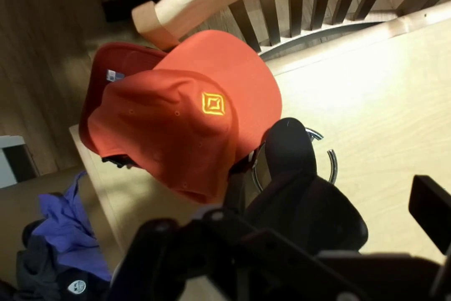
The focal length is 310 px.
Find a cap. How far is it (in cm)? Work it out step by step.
Pixel: (182, 116)
Edge pixels: (147, 171), (214, 30)
Size in the image = sqrt((214 - 147)^2 + (171 - 30)^2) = 156 px
Physical size ≈ 20.8 cm
Distance = focal length * physical size / size in the image = 310 * 20.8 / 156 = 41.3 cm
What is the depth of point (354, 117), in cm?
46.2
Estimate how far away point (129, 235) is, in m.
0.50
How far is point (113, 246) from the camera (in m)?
0.56
